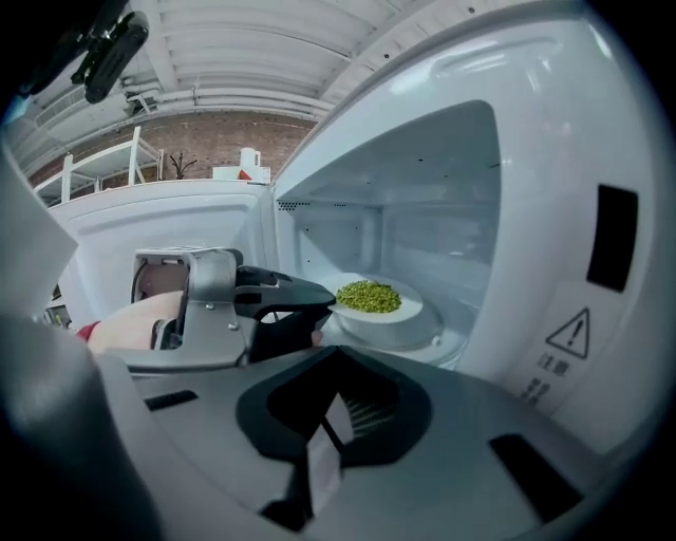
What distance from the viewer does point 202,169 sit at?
50.99 inches

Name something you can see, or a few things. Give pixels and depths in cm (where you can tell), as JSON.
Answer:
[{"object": "glass turntable", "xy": [449, 335]}, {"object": "peas", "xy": [368, 296], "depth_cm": 20.4}, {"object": "plate", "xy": [393, 320]}]

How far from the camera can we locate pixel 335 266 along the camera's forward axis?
342 millimetres

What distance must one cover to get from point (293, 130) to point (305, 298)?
238.8cm

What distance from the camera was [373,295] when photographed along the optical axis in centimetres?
20.7

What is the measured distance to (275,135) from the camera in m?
1.57

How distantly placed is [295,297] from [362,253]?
273 millimetres

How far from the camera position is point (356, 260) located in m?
0.37

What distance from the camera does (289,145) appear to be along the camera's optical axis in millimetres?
1686

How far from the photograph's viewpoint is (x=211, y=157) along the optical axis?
1.31 m

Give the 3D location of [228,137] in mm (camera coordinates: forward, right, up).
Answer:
(1327, -1270, 1480)

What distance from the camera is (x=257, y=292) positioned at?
0.11 meters

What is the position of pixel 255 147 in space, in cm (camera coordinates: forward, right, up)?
(150.8, -98.4, 140.1)
